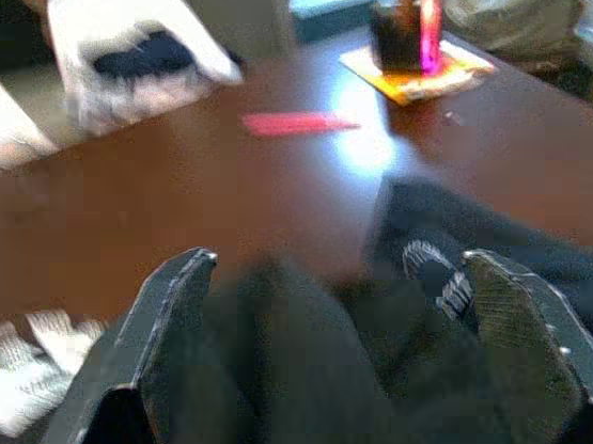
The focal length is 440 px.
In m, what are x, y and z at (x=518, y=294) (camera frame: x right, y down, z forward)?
(0.045, 0.014, 0.086)

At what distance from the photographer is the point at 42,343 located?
29.1 cm

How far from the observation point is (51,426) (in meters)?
0.063

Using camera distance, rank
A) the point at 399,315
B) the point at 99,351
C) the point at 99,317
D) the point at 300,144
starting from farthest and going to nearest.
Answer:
the point at 300,144 → the point at 99,317 → the point at 399,315 → the point at 99,351

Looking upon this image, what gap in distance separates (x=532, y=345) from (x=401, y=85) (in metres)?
0.431

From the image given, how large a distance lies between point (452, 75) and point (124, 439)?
1.587 ft

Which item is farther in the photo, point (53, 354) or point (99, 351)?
point (53, 354)

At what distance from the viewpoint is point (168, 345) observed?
3.08 inches

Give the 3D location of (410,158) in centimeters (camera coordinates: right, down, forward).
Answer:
(9.9, -5.5, 37.2)

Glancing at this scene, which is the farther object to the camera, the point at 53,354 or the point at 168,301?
the point at 53,354

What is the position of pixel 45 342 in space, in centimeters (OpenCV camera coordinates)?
(-16.6, 7.9, 29.1)

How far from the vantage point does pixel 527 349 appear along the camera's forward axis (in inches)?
3.19

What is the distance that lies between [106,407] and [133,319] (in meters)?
0.016

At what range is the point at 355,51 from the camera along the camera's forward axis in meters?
0.541

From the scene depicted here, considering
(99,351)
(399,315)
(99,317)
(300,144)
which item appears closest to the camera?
(99,351)

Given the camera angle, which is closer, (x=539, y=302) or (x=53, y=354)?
(x=539, y=302)

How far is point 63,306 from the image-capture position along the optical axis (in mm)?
313

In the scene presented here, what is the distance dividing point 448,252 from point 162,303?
18.8 cm

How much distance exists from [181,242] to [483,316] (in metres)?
0.269

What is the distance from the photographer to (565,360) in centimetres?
7.0

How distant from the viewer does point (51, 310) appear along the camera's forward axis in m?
0.313

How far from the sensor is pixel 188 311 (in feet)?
0.299

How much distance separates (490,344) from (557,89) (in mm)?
414
